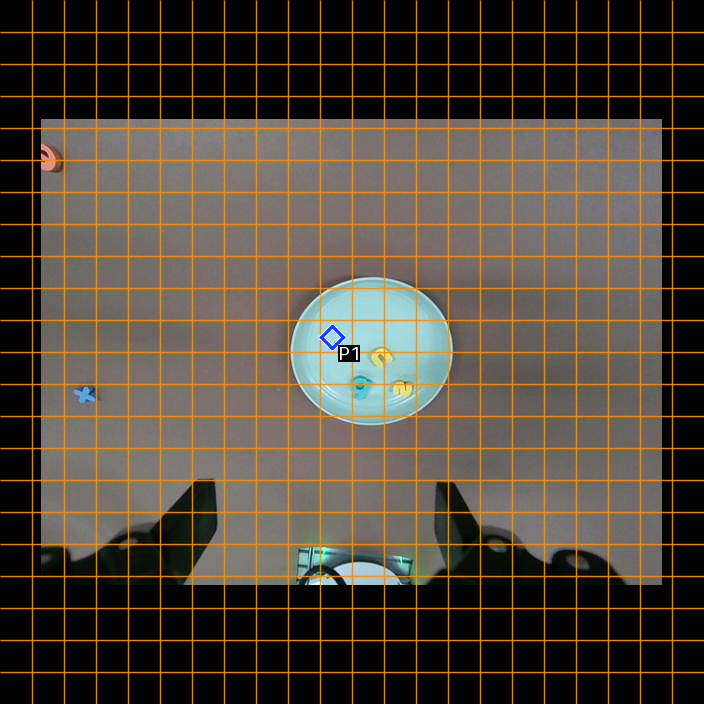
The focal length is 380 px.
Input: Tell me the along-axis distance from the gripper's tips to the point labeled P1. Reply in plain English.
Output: 31.7 cm along the approach axis.
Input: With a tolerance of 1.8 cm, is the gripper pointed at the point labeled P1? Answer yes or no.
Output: No
